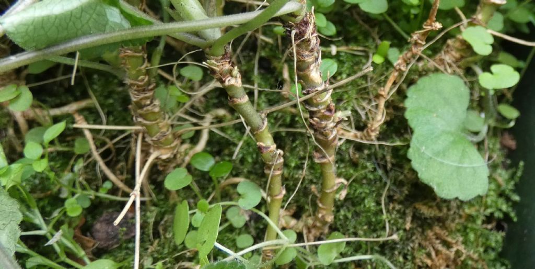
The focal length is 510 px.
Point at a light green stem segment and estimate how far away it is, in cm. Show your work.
Pixel: (317, 118)
Edges: (307, 12), (327, 229)
Size in the image = sqrt((327 - 307)^2 + (229 - 12)^2) = 218 px
Actual size: about 6.2 cm
Distance from the camera = focal length * actual size / size in the image = 510 * 6.2 / 218 = 14.5 cm
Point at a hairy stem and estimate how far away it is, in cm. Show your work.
Pixel: (257, 129)
Edges: (224, 53), (271, 255)
Size in the image = sqrt((271 - 224)^2 + (255 - 53)^2) = 207 px
Actual size: about 5.8 cm
Distance from the camera = focal length * actual size / size in the image = 510 * 5.8 / 207 = 14.3 cm
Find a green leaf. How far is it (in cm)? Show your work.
Pixel: (443, 138)
Edges: (427, 76), (462, 199)
Size in the image = sqrt((462 - 427)^2 + (199 - 76)^2) = 128 px
Actual size: about 4.2 cm
Distance from the camera = focal length * actual size / size in the image = 510 * 4.2 / 128 = 16.7 cm
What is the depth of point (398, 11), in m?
0.182
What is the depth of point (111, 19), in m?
0.119
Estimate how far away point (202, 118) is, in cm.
17.7
